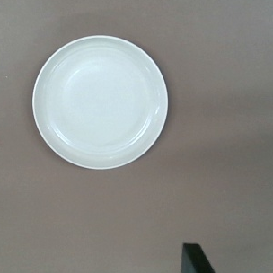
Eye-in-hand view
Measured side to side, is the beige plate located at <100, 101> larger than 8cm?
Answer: yes
